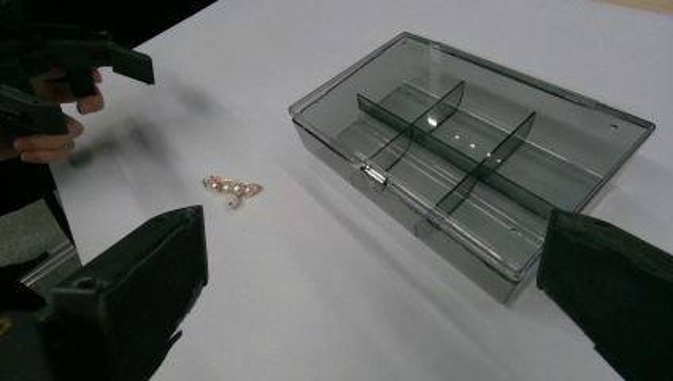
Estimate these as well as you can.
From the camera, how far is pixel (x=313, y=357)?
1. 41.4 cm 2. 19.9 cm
2

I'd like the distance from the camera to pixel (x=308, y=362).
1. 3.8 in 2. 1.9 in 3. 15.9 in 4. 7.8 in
4

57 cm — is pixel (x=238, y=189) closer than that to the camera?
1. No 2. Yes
2

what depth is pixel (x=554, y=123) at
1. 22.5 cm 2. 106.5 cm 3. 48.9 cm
1

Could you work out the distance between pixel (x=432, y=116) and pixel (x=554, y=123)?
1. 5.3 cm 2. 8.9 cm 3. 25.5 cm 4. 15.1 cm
2

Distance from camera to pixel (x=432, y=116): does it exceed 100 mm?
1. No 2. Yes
2

